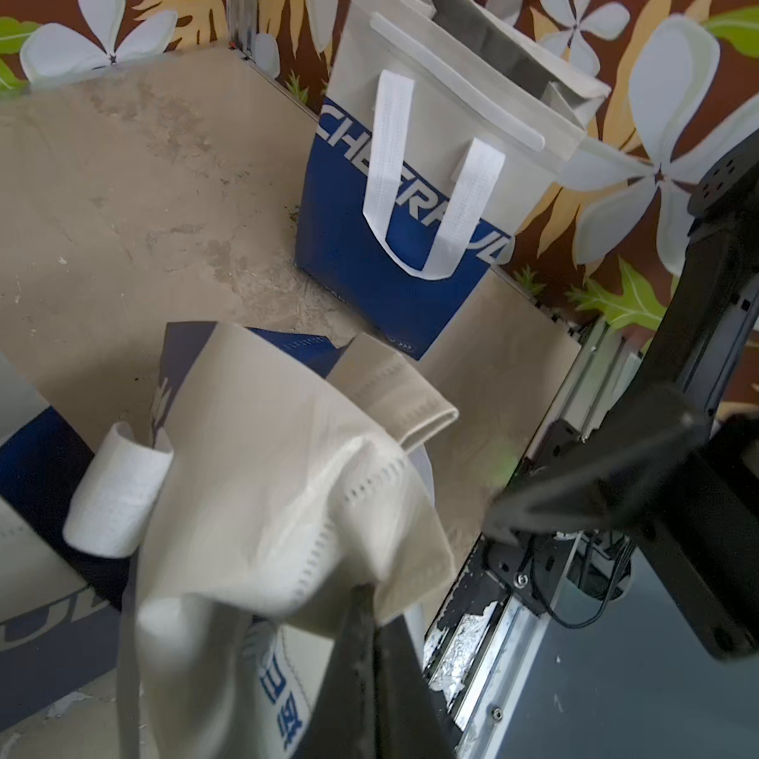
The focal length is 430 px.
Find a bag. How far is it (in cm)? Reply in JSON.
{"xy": [437, 122], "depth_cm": 31.5}
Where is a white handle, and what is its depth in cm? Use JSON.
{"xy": [394, 93], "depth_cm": 31.0}
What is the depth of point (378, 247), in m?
0.394
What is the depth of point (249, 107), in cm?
62.7
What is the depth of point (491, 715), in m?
0.347
